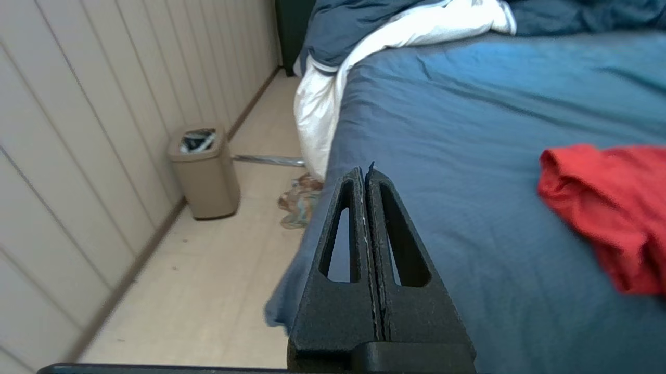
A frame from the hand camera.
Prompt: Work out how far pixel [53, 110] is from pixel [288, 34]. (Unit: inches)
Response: roughly 61.0 inches

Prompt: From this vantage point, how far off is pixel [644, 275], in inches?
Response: Estimated at 13.9 inches.

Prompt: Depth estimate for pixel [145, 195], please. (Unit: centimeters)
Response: Its depth is about 123.6 centimeters.

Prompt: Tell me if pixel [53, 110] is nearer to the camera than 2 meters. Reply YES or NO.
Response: YES.

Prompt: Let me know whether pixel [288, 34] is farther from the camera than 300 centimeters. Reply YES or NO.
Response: NO.

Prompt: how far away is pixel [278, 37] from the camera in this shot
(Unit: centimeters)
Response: It's roughly 224.3 centimeters from the lens.

